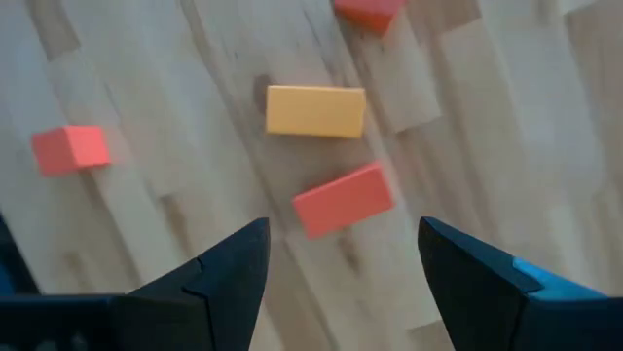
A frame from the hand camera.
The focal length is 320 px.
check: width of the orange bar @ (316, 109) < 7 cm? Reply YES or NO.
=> YES.
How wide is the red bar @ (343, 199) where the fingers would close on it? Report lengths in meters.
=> I'd estimate 0.030 m.
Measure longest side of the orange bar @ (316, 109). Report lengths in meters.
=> About 0.061 m, I think.
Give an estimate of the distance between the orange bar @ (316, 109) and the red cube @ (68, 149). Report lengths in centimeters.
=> Around 17.2 cm.
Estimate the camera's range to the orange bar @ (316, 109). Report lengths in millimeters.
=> Close to 193 mm.
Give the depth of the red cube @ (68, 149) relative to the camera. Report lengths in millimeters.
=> It's about 213 mm away.
